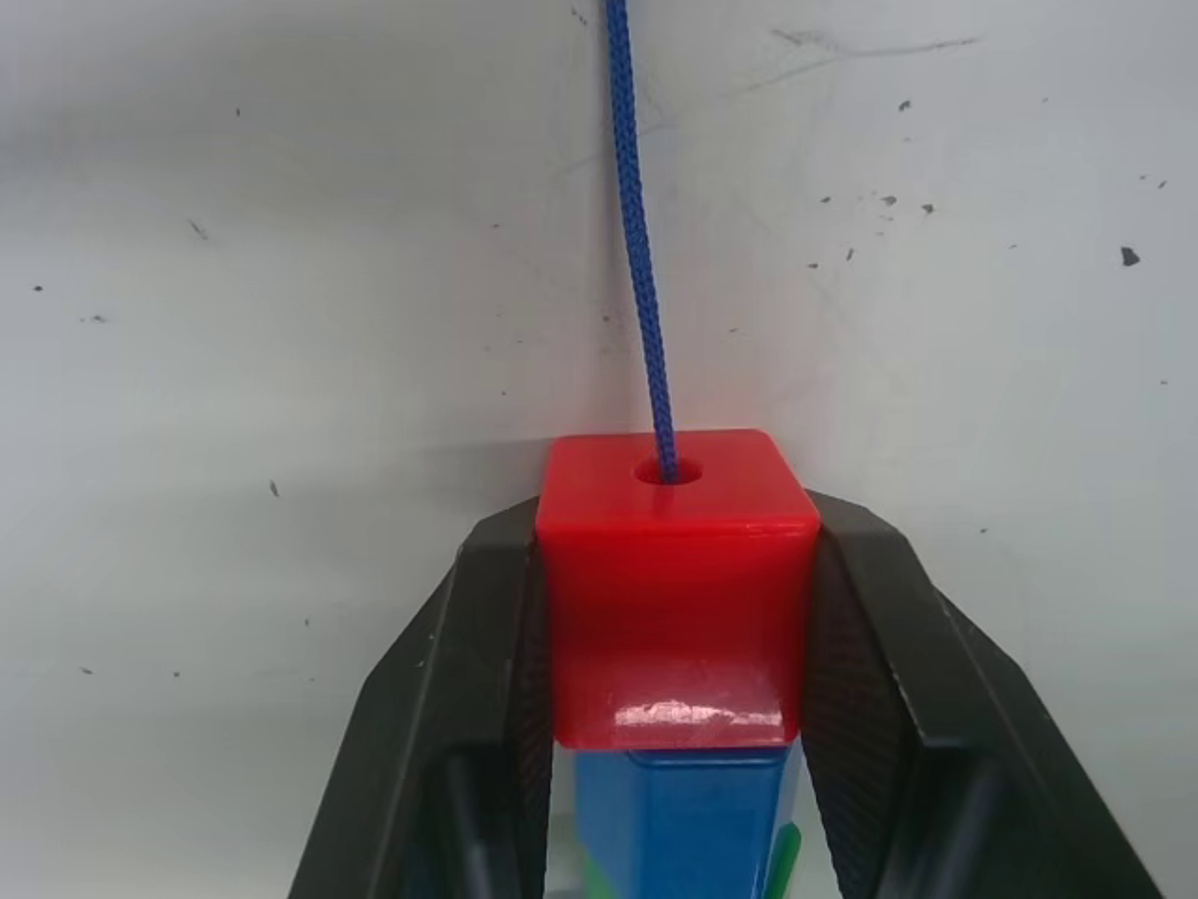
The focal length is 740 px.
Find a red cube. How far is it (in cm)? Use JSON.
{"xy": [680, 581], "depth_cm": 7.8}
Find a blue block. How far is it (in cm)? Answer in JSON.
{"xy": [680, 825], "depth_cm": 9.4}
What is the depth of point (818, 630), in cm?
7.7
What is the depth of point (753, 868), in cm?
9.8
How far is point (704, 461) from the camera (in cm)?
8.6
